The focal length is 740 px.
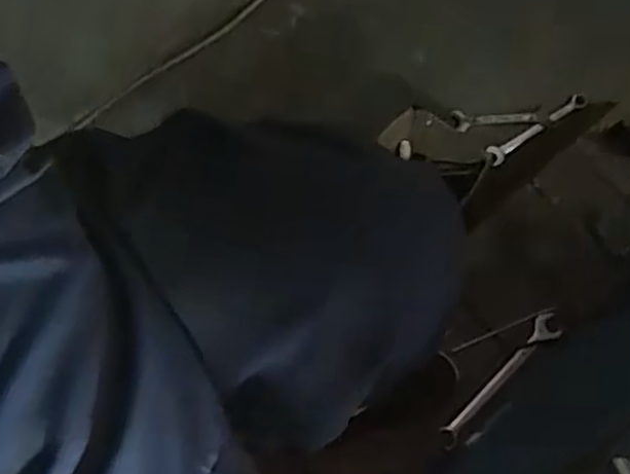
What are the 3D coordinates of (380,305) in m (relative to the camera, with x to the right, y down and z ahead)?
(0.030, 0.032, 0.343)

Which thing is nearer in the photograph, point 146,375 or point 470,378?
point 146,375

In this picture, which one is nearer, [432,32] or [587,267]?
[587,267]

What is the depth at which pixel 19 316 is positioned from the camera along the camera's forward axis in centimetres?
29.3

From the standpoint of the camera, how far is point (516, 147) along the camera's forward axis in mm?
1079

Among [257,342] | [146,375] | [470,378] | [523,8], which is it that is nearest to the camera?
[146,375]

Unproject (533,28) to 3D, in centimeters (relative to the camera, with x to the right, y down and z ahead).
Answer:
(35.3, -33.6, 119.9)

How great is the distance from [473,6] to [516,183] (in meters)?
0.36

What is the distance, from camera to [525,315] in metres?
0.90

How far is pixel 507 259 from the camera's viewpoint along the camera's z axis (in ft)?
3.00

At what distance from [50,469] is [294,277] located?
13.3 cm

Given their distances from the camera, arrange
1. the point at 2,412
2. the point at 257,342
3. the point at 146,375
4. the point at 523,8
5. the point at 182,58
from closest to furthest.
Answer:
the point at 2,412 → the point at 146,375 → the point at 257,342 → the point at 182,58 → the point at 523,8

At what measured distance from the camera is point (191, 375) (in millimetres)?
322

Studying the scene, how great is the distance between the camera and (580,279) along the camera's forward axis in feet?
2.95

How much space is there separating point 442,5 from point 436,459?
0.70 metres

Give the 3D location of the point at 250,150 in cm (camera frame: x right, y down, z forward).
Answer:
(-3.3, -4.4, 37.9)

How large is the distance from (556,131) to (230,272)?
81.9 centimetres

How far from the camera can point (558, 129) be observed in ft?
3.47

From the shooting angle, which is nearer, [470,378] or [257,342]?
[257,342]

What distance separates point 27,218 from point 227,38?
821 millimetres

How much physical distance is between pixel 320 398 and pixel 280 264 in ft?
0.22

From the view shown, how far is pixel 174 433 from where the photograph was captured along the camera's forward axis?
11.98 inches

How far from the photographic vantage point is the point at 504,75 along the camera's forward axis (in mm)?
1260
